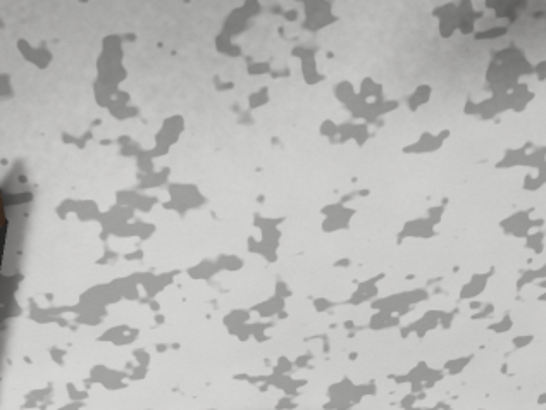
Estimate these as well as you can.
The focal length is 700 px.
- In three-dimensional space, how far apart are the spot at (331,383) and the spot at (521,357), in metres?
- 0.059m
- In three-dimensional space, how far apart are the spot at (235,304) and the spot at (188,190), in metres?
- 0.041m
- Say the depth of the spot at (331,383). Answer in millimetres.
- 220mm
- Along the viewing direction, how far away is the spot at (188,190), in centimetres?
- 16.8cm
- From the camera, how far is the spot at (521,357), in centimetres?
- 22.6cm
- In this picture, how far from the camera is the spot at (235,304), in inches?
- 7.6in
